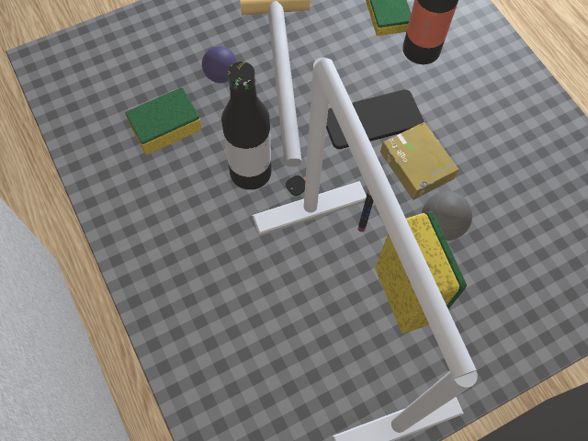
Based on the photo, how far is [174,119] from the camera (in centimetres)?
92.9

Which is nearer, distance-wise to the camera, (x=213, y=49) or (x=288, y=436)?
(x=288, y=436)

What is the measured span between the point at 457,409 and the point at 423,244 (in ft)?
1.090

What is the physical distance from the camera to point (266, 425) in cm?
79.6

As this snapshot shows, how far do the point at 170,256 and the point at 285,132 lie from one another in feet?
0.787

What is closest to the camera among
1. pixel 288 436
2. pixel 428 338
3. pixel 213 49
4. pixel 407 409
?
pixel 407 409

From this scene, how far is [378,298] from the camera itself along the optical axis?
86.4cm

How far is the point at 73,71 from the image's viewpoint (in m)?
1.004

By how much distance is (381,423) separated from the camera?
0.788 m

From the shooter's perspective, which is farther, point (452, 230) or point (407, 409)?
point (452, 230)

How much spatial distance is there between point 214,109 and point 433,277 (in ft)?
1.772

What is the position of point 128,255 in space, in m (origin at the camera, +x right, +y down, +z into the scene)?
(-0.224, 0.048, 0.883)

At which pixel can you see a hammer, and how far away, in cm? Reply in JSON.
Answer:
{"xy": [281, 69], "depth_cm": 98.1}

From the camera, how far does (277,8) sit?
1028mm

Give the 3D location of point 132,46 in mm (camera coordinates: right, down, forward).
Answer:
(-253, -273, 1025)

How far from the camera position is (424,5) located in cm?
91.3

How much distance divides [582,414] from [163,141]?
66.5 centimetres

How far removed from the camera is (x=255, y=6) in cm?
103.4
